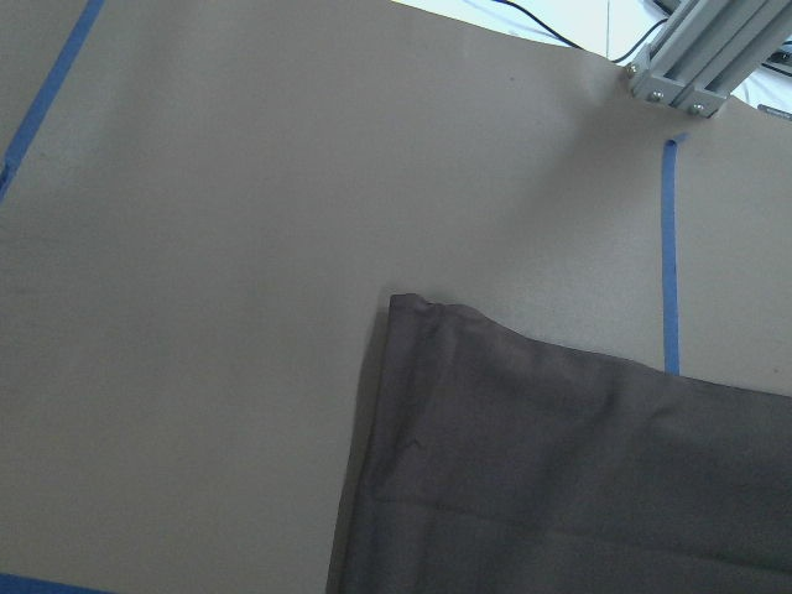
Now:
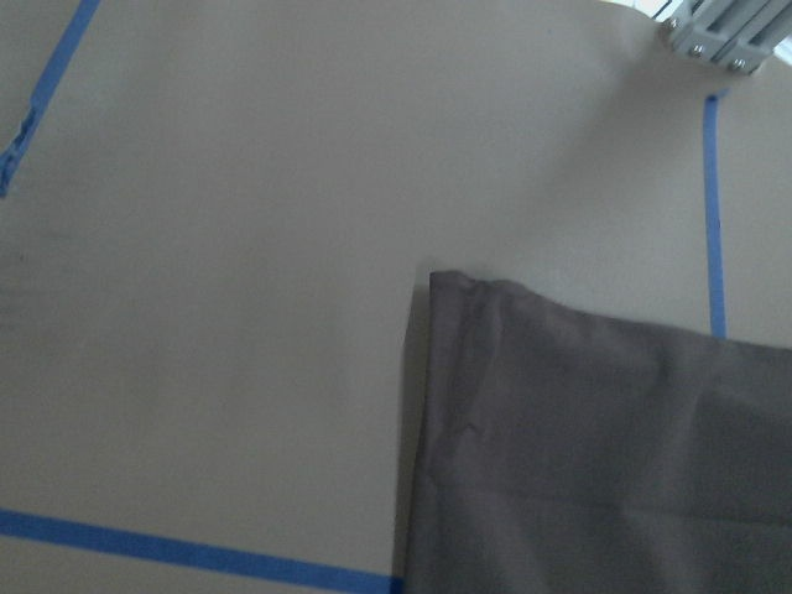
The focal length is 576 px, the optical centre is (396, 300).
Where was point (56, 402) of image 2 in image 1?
out of view
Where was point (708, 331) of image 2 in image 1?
[661, 366]
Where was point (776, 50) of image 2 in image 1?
[734, 94]
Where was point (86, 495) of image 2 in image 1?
out of view
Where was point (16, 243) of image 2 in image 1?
out of view
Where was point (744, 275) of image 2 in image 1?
[699, 315]
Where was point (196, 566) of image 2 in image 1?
out of view
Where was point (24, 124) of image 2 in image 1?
out of view
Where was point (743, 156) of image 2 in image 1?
[701, 198]
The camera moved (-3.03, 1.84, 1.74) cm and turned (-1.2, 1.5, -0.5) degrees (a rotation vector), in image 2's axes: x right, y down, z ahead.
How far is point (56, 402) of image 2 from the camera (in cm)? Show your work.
In image 1: out of view, so can't triangulate
Depth ~ 24.5 cm
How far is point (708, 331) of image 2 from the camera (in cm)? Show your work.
In image 1: (661, 366)
Lens distortion: small
Without the rotation = (661, 366) rotated by (1.2, -1.5, 0.5) degrees = (642, 355)
Parallax in x = 642 - 708 = -66 px
Pixels from centre = 642 - 396 = 246 px
Depth = (focal length * move right - pixels from centre * move ahead) / parallax = (576 * (-3.03) - 246 * 1.74) / (-66) = (-1745.28 - 428.04) / (-66) = -2173.32 / (-66) = 32.9 cm
